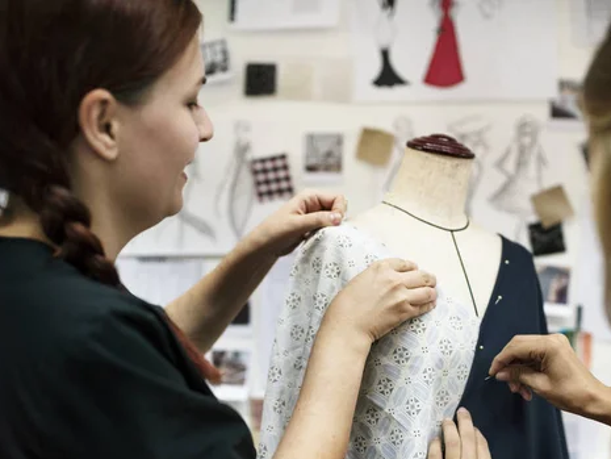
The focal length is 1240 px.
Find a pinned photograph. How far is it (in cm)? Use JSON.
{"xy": [323, 158], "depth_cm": 234.2}
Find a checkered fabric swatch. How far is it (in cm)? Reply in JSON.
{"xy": [272, 178], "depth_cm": 235.6}
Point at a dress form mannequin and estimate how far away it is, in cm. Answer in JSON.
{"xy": [426, 349], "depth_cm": 171.4}
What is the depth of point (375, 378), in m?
1.712
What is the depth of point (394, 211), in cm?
181.9
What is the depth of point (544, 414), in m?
1.797
